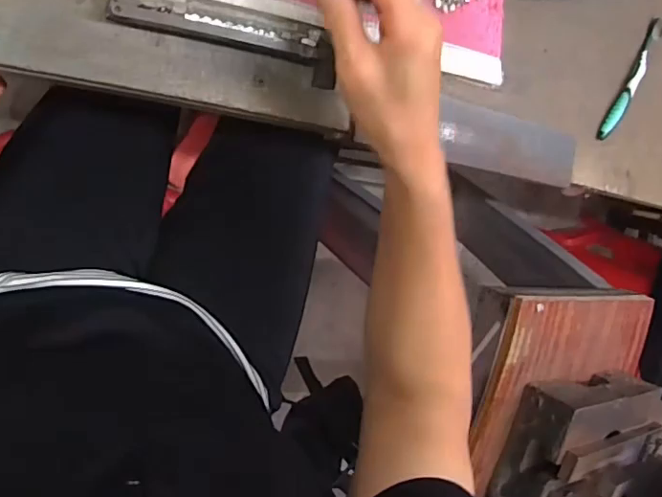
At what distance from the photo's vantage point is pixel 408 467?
369mm

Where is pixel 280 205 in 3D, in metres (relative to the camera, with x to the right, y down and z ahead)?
(-0.046, -0.039, 0.538)

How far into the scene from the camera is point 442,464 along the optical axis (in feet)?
1.22

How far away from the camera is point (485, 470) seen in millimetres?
628

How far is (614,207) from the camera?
1.60m

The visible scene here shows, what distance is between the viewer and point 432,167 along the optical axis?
1.152 feet

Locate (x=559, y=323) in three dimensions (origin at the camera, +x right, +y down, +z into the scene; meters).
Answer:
(0.262, 0.090, 0.630)

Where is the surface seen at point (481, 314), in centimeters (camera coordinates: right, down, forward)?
(16.9, 7.5, 64.0)

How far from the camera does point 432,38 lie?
306 mm

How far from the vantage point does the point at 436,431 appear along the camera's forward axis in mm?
395

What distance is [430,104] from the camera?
0.33m

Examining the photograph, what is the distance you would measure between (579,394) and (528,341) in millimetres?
87

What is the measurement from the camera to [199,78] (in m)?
0.36

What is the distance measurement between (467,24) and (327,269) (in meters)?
0.61
